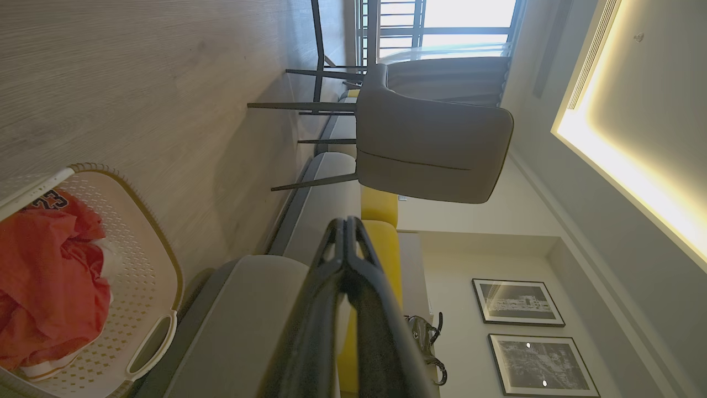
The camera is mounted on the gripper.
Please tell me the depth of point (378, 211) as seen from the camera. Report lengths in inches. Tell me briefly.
Point (378, 211) is at a depth of 92.9 in.
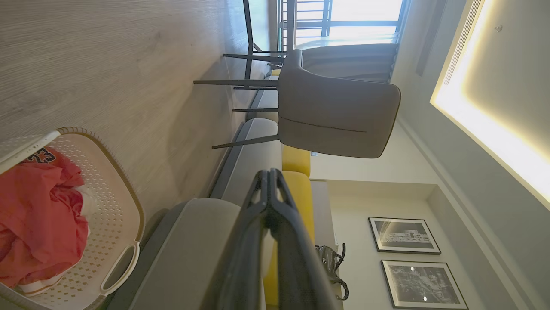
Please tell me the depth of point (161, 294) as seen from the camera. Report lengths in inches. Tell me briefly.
Point (161, 294) is at a depth of 19.7 in.
